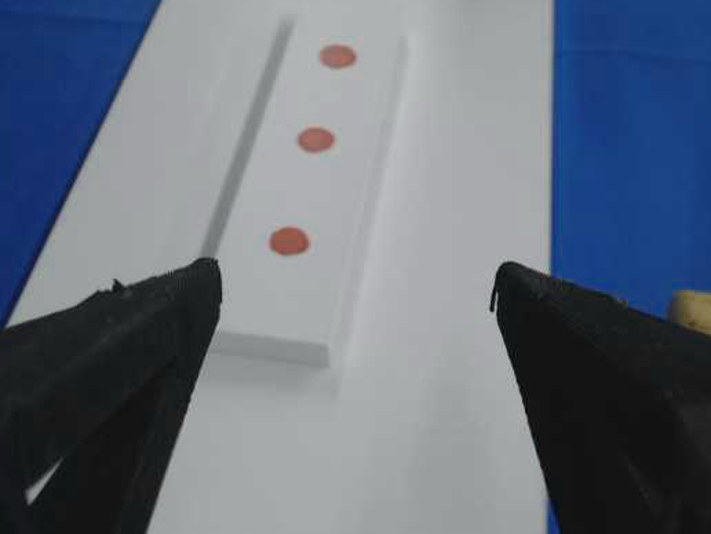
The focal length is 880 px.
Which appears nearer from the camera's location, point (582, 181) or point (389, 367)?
point (389, 367)

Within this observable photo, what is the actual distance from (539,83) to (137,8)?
23.5 cm

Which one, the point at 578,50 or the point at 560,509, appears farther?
the point at 578,50

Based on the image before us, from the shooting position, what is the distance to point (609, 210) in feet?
1.337

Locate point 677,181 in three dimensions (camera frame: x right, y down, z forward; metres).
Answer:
(0.154, -0.041, 0.420)

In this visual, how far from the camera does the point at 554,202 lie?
0.411 metres

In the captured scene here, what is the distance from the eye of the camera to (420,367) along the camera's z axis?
350mm

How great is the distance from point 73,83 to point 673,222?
31.3 cm

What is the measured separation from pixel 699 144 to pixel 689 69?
0.058 meters

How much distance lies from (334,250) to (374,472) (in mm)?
94

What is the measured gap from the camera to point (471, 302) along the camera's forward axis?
37.0 centimetres

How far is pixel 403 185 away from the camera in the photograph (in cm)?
41.3

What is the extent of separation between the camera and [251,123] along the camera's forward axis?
1.447 feet

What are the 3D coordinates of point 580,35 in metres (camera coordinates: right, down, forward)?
(0.126, -0.130, 0.490)

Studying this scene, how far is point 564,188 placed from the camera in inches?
16.40

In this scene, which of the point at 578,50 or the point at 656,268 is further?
the point at 578,50

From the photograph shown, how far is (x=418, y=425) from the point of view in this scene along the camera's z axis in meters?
0.334

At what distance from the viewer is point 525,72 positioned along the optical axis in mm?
464

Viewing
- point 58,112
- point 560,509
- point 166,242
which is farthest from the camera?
point 58,112

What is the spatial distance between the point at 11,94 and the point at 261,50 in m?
0.134

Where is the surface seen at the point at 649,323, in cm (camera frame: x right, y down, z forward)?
(4.1, 0.8, 12.2)

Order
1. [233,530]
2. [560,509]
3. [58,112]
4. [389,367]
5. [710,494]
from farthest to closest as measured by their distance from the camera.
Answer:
[58,112] → [389,367] → [233,530] → [560,509] → [710,494]

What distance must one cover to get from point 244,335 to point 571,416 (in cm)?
21.7
